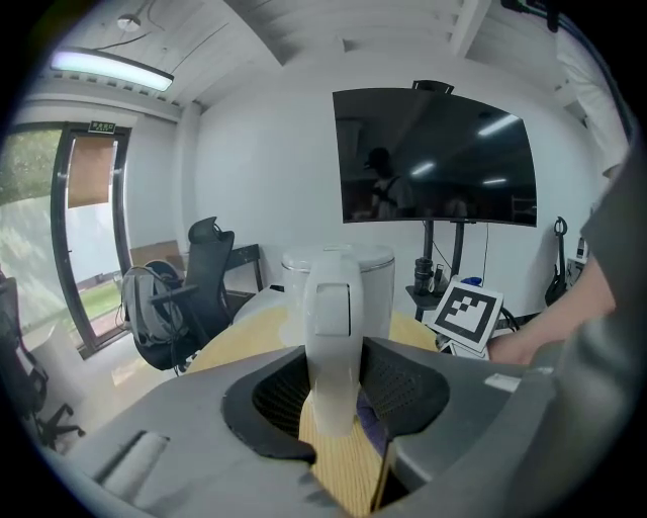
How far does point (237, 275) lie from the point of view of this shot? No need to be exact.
1.5 meters

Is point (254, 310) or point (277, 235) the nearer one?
point (254, 310)

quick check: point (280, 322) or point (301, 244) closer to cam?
point (280, 322)

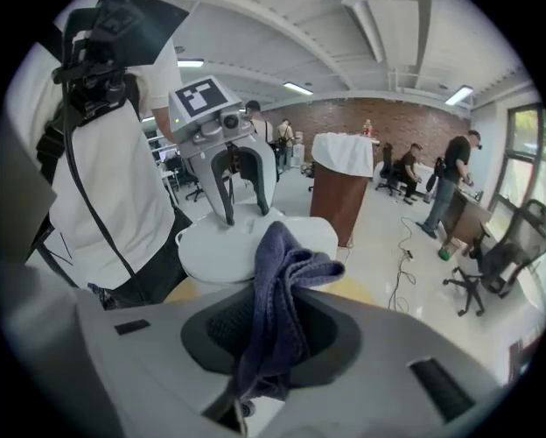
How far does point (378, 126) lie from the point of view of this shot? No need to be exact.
2.5 meters

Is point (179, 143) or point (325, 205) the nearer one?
point (179, 143)

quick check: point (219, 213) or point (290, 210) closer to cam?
point (219, 213)

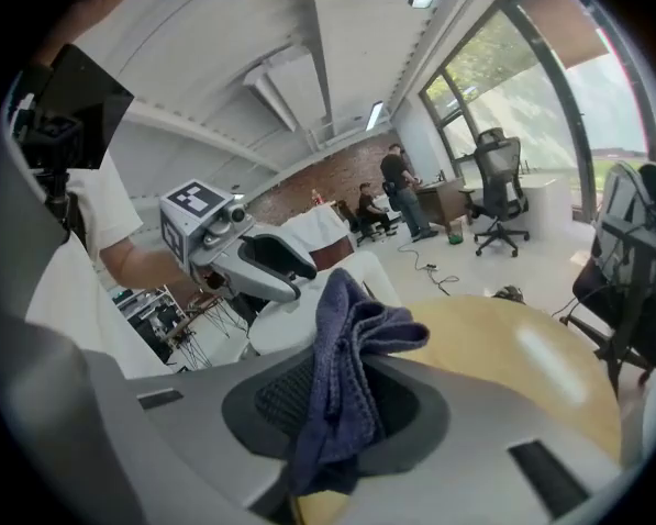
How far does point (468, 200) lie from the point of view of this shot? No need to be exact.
1.2 meters

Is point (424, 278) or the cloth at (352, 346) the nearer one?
the cloth at (352, 346)

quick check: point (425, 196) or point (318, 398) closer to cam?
point (318, 398)

